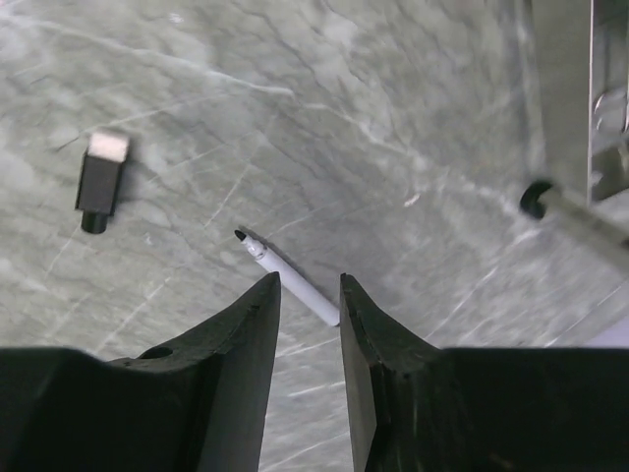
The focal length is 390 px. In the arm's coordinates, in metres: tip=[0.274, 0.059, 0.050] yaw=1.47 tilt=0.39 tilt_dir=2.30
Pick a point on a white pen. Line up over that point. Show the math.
White pen: at (311, 297)
Going straight down, the gripper lands at: (287, 225)
Offset right in the picture ≈ 0.011 m
Offset up in the picture ≈ -0.048 m
Picture right, in the arm's axes = (cos(yaw), sin(yaw)) = (cos(1.47), sin(1.47)) = (0.101, 0.995)
Picture up, in the arm's axes = (-sin(yaw), cos(yaw)) = (-0.995, 0.101)
Move = offset right × picture right + offset up × picture up = 0.011 × (0.101, 0.995) + (-0.048) × (-0.995, 0.101) = (0.049, 0.006) m
Target = tip + move = (0.274, 0.059) + (0.049, 0.006) = (0.323, 0.065) m
Length of the move = √(0.049² + 0.006²) = 0.049 m
Already lined up (within 0.02 m)? 0.049 ≥ 0.02, so no
